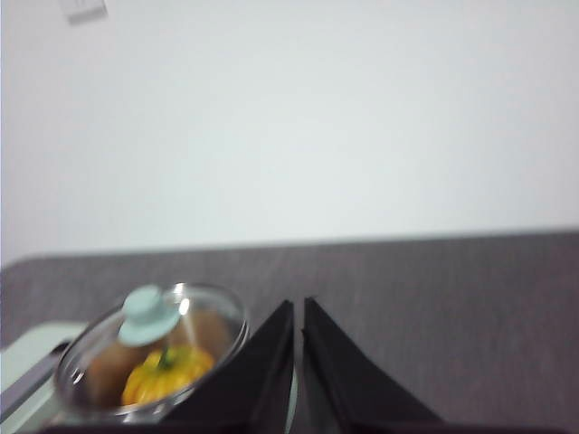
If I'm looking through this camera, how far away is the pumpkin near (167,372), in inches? The camera is 14.4 inches from the pumpkin near (167,372).
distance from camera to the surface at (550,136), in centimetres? Around 64.3 centimetres.
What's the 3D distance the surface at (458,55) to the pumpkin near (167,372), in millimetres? Close to 592 millimetres.
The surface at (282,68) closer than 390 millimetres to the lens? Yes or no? No.
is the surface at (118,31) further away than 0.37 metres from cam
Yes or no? Yes.
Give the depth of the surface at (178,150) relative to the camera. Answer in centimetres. Around 80.0 centimetres.
